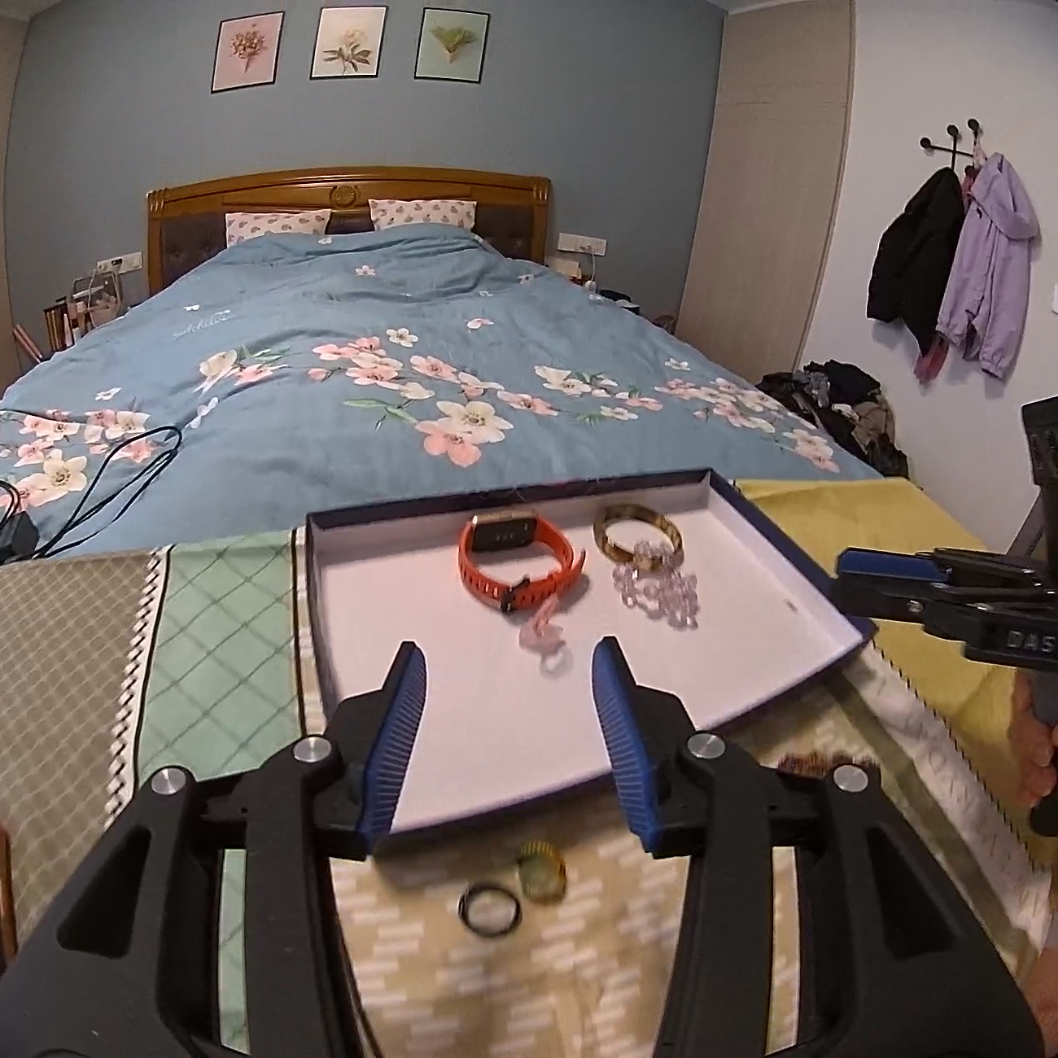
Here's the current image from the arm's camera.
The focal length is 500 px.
> how wide the orange watch is (mm)?
66
> The shallow white-lined box tray at (509, 732) to the orange watch at (504, 531), how far (mm)?
127
> Tell me the distance from the viewpoint to the blue floral bedspread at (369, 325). I need it in mm.
848
